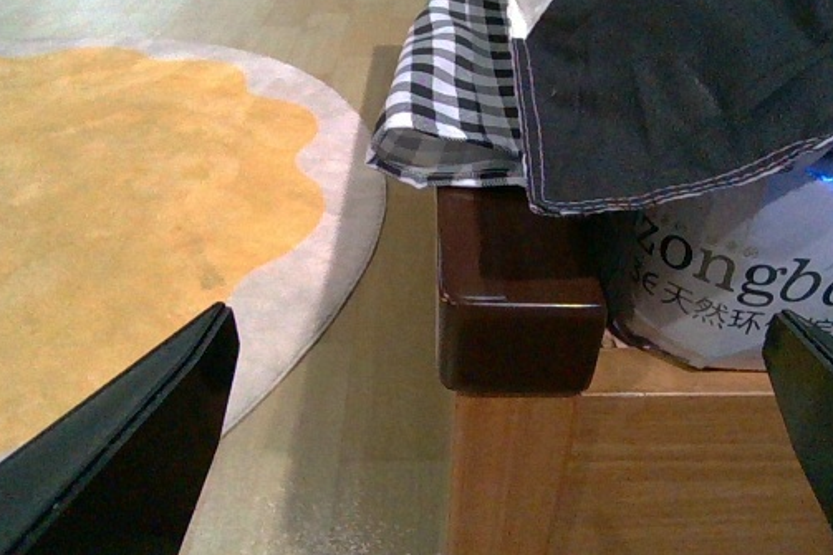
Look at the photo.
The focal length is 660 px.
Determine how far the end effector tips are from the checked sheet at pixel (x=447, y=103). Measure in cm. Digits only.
17
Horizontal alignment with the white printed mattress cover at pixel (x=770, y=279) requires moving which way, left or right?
right
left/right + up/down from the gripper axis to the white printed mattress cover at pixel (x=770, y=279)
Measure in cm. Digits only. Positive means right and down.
9, 5
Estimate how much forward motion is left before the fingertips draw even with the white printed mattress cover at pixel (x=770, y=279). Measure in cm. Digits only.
7
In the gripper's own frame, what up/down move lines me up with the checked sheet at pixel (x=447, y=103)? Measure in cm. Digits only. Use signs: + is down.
3
